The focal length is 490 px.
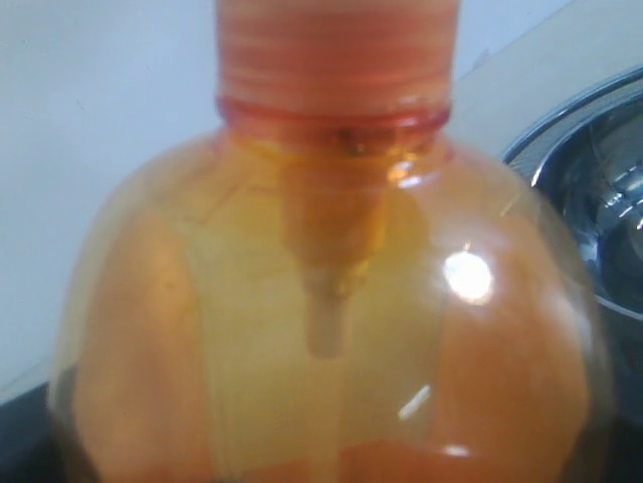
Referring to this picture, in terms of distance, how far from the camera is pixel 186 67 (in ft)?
1.219

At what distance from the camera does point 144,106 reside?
378 millimetres

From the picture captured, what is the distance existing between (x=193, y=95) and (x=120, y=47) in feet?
0.194

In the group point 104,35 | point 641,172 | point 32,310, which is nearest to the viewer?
point 641,172

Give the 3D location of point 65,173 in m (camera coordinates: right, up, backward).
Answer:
(-0.198, 0.036, -0.390)

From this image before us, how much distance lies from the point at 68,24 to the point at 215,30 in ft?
0.317

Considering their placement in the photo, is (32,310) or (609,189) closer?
(609,189)

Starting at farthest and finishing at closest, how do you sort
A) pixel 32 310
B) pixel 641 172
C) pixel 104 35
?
1. pixel 32 310
2. pixel 104 35
3. pixel 641 172

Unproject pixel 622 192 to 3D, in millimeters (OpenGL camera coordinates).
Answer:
(124, 11, -204)

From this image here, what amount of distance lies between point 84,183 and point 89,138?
0.040m

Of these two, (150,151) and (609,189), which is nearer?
(609,189)

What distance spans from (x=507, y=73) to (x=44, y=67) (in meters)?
0.356

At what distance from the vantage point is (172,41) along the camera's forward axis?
0.359 m

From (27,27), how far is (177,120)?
0.112 metres

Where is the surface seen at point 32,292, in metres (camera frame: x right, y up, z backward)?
(-0.248, -0.063, -0.432)

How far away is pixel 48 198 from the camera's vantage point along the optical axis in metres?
0.397

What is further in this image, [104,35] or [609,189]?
[104,35]

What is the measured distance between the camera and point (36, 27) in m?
0.332

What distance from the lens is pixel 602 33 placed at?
393 millimetres

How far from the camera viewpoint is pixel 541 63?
40.5 centimetres

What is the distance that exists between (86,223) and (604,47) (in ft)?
1.418

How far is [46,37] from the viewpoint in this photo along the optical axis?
33.6 centimetres

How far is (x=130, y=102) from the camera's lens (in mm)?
374
